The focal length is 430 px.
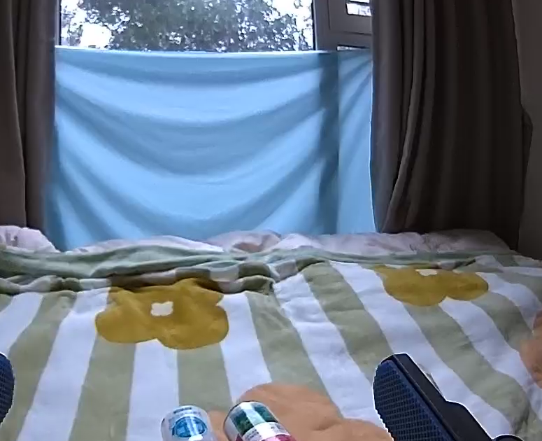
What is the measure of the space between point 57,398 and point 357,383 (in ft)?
1.401

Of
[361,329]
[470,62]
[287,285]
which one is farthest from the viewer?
[470,62]

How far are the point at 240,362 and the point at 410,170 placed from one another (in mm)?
905

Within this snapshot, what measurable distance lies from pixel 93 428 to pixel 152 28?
47.00 inches

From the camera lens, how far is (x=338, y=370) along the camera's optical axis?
0.626 meters

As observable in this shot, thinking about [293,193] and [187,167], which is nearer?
[187,167]

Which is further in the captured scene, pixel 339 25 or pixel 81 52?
pixel 339 25

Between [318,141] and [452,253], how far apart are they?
22.55 inches

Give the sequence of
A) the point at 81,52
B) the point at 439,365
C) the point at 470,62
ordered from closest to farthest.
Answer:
the point at 439,365
the point at 81,52
the point at 470,62

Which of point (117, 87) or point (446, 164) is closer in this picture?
point (117, 87)

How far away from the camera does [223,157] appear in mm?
1354

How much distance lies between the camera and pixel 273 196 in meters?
1.422

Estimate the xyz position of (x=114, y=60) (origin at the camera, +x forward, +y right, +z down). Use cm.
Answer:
(120.6, -46.8, -50.1)

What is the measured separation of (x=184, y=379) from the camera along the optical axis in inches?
23.17

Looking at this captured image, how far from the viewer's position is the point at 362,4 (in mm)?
1382

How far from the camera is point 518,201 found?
1353mm

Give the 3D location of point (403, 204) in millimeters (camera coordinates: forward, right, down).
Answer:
(1339, 425, -51)

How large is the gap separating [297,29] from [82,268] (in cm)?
104.6

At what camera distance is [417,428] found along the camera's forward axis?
0.092 metres

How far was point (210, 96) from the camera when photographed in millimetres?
1308

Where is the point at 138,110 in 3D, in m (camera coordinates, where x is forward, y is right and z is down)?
(1.258, -0.401, -0.342)

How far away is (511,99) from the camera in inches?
51.20

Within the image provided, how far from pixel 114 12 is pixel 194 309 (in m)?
1.003
